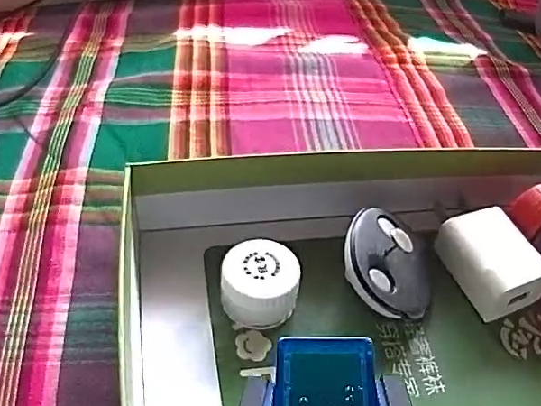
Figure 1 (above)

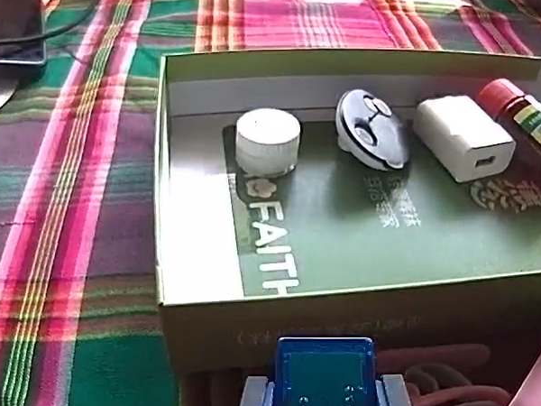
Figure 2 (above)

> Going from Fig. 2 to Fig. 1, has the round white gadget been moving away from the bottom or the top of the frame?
the top
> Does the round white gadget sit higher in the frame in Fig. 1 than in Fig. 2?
no
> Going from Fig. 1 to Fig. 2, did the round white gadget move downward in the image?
no
